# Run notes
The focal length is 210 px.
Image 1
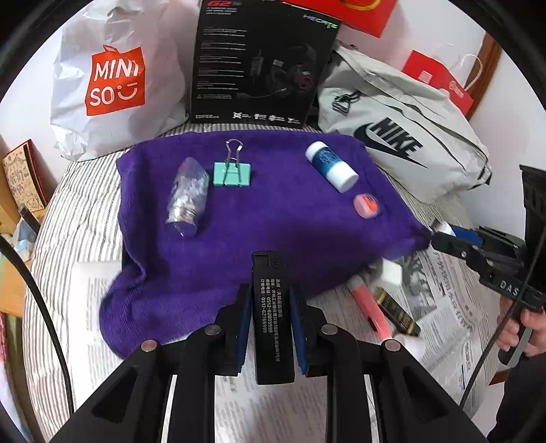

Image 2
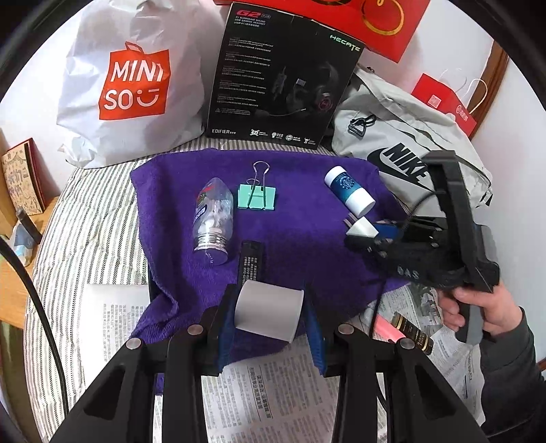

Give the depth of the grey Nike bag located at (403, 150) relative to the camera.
11.5 inches.
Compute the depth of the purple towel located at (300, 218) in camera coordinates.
9.8 inches.
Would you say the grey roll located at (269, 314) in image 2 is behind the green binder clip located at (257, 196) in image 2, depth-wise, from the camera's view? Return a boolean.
False
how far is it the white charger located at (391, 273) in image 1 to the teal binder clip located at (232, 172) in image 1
8.2 inches.
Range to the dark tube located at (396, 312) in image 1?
7.3 inches.
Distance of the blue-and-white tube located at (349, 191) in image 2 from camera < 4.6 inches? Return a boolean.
False
